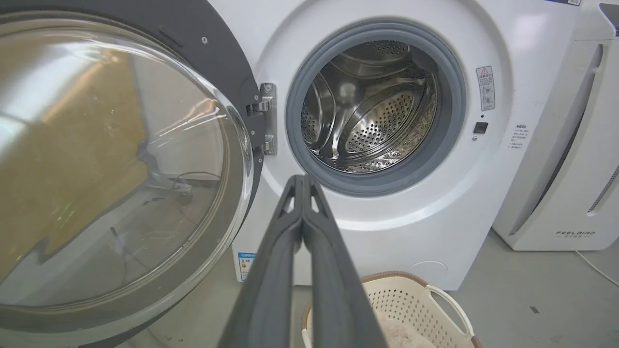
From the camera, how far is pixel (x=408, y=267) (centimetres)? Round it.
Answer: 59 centimetres
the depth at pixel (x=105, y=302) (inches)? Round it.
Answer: 10 inches
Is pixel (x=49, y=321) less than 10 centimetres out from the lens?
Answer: No
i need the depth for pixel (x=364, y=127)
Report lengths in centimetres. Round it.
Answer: 81 centimetres
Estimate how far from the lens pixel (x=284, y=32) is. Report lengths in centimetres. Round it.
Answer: 39 centimetres
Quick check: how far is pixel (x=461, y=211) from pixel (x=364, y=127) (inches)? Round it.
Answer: 16 inches
